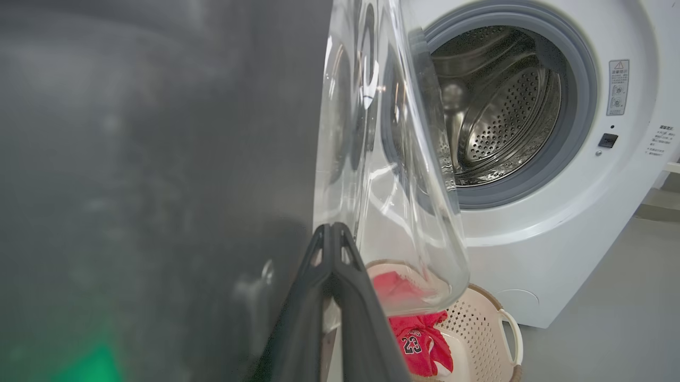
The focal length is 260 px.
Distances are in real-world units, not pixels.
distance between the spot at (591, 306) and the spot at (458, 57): 29.5in
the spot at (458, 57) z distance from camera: 15.5in
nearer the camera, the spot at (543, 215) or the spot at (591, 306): the spot at (543, 215)
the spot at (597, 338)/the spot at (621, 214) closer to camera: the spot at (621, 214)
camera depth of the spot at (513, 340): 18.2in
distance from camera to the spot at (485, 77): 16.1in
